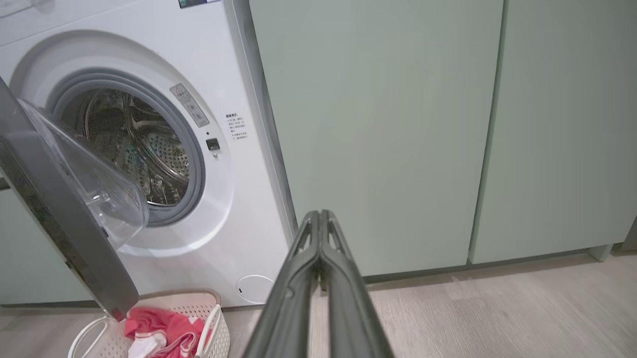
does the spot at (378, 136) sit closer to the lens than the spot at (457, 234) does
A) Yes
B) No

A) Yes

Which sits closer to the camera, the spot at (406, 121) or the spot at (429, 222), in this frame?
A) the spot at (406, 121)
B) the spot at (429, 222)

A) the spot at (406, 121)

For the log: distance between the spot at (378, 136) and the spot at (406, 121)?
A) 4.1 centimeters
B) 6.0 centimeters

B) 6.0 centimeters

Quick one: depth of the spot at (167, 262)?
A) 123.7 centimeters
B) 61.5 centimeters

B) 61.5 centimeters

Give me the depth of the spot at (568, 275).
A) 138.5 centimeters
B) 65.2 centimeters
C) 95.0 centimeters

B) 65.2 centimeters

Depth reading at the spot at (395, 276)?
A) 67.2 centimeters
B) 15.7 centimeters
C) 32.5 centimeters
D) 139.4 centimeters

A) 67.2 centimeters

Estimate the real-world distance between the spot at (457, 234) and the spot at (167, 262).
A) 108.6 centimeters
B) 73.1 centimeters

B) 73.1 centimeters

